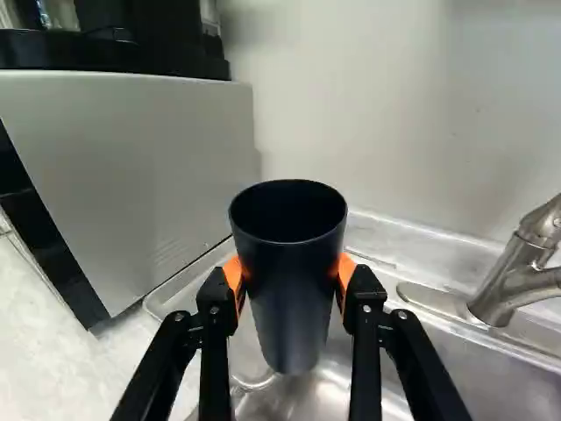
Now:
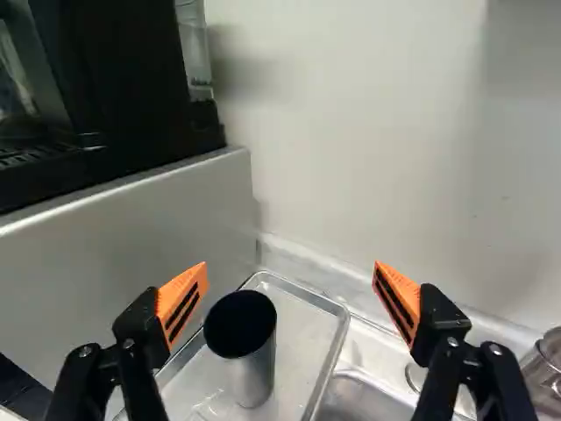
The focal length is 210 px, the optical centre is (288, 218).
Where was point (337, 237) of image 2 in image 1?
[332, 176]
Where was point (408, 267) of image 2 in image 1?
[397, 196]
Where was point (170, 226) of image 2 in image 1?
[182, 130]
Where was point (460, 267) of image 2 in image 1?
[443, 188]
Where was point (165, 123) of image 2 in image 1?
[181, 39]
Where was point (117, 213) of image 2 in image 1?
[141, 97]
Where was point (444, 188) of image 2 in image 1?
[425, 109]
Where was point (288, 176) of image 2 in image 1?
[287, 120]
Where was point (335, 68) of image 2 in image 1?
[327, 8]
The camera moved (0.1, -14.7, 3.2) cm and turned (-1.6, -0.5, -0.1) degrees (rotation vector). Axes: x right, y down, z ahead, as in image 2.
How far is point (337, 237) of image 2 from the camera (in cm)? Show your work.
In image 1: (332, 176)
Lens distortion: small
Without the rotation = (332, 176) rotated by (1.6, 0.5, 0.1) degrees = (334, 170)
Disparity in y = 170 − 237 = -67 px
Pixels from centre = 170 − 218 = -48 px
Depth = (focal length × move down − pixels from centre × move ahead) ÷ disparity = (210 × (-14.7) − (-48) × 3.2) ÷ (-67) = (-3087 − (-153.6)) ÷ (-67) = -2933.4 ÷ (-67) = 43.8 cm
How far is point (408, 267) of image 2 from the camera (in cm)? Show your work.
In image 1: (397, 196)
Lens distortion: small
Without the rotation = (397, 196) rotated by (1.6, 0.5, 0.1) degrees = (400, 190)
Disparity in y = 190 − 267 = -77 px
Pixels from centre = 190 − 218 = -28 px
Depth = (focal length × move down − pixels from centre × move ahead) ÷ disparity = (210 × (-14.7) − (-28) × 3.2) ÷ (-77) = (-3087 − (-89.6)) ÷ (-77) = -2997.4 ÷ (-77) = 38.9 cm
